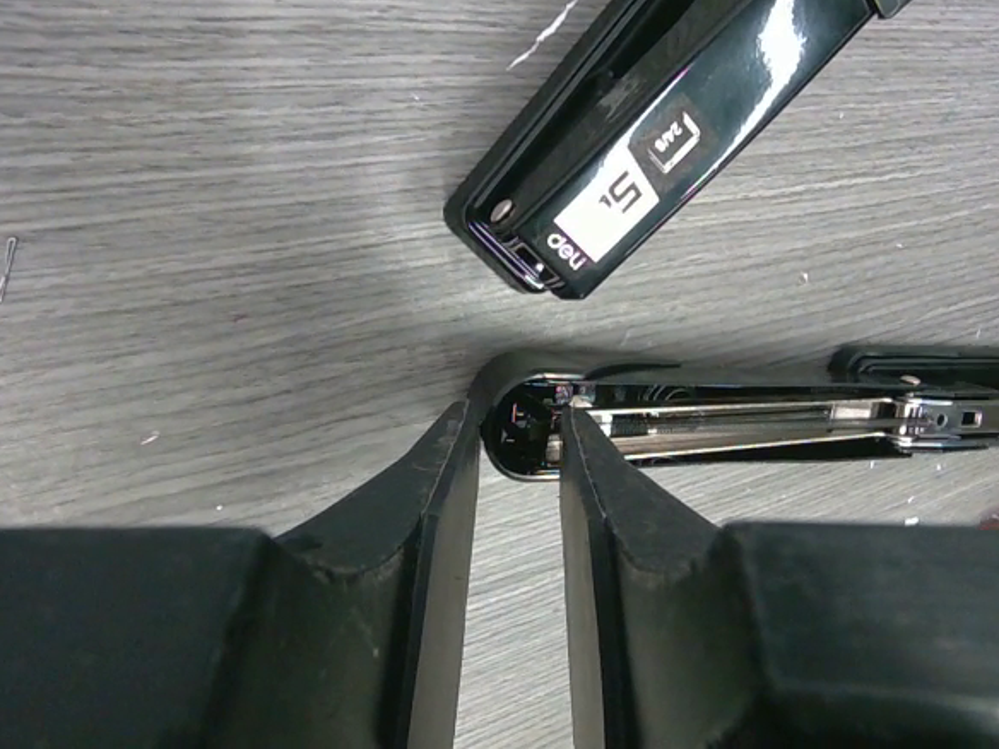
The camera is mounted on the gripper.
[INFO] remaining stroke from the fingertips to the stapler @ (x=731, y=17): 0.043 m
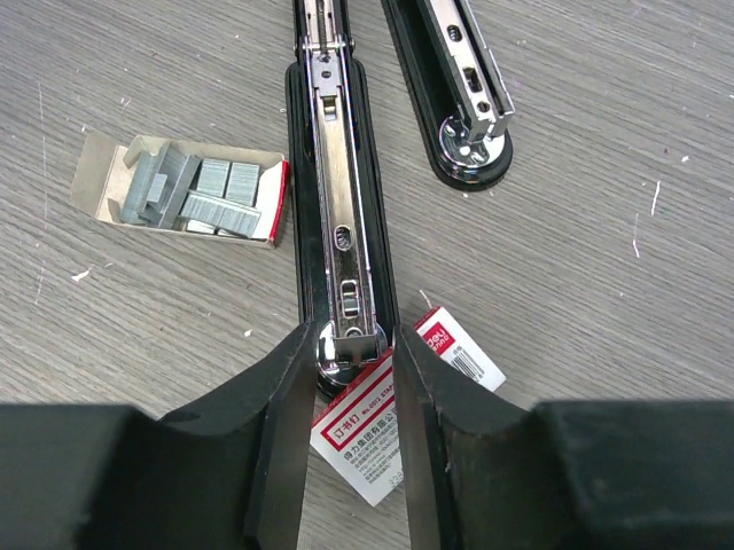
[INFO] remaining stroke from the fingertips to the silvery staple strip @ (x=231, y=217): 0.061 m
